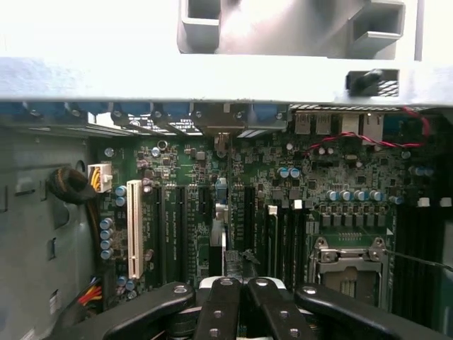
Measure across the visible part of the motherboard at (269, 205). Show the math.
True span ≈ 27.4 cm
Edge pixels: (100, 199), (396, 211)
Apparent span = √((396 − 100)² + (211 − 199)²) = 296 px
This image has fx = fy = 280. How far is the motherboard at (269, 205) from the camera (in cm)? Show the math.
Depth = focal length × true span ÷ apparent span = 280 × 27.4 ÷ 296 = 25.9 cm
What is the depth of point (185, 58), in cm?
9.8
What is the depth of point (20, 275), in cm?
16.3
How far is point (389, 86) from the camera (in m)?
0.102
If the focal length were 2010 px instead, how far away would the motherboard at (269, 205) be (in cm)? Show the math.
Depth = focal length × true span ÷ apparent span = 2010 × 27.4 ÷ 296 = 186.1 cm
